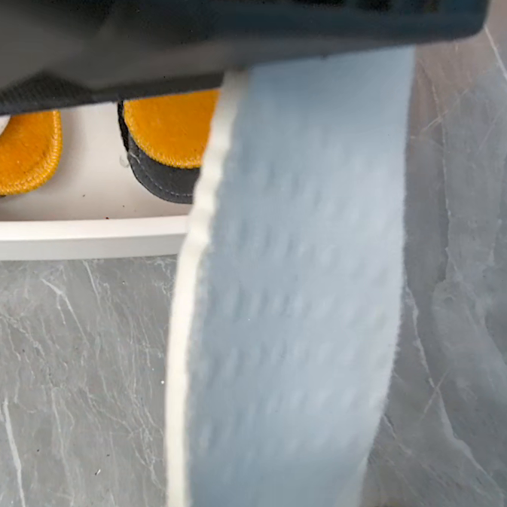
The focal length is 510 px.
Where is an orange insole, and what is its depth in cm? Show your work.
Location: (13, 166)
Endpoints: (0, 135), (27, 191)
Size in pixels = sqrt((27 - 0)^2 + (191 - 135)^2) = 62 px
True size: about 3.3 cm
Distance = focal length * true size / size in pixels = 510 * 3.3 / 62 = 27.1 cm
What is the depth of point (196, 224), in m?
0.082
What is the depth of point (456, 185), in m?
0.330
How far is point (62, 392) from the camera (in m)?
0.267
